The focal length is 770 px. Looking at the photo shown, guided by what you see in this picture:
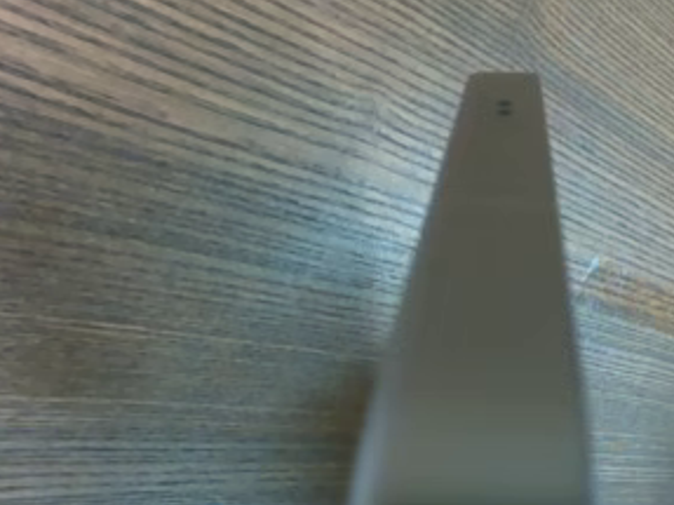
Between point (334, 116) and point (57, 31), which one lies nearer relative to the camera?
point (57, 31)

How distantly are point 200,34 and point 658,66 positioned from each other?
0.155 metres

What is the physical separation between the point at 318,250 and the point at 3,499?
7.7 centimetres

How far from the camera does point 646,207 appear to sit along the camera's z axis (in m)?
0.250

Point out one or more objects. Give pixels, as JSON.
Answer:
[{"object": "phone", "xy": [487, 344]}]

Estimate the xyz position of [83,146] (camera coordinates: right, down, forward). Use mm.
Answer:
(-44, -19, 146)

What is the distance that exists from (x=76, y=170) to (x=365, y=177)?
0.063m

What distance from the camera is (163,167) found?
0.506ft

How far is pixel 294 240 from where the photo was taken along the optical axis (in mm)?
174

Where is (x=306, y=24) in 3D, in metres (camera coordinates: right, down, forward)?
(-0.006, -0.048, 0.163)

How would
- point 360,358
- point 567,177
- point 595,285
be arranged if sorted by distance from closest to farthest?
1. point 360,358
2. point 567,177
3. point 595,285

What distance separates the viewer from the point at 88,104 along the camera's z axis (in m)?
0.144

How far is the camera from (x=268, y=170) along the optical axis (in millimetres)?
167

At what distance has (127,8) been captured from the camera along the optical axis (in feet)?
0.472

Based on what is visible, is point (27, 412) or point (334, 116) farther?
point (334, 116)

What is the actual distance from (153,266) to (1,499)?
0.163 feet

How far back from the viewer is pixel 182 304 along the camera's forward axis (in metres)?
0.163

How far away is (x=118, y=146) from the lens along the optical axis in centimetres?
14.9
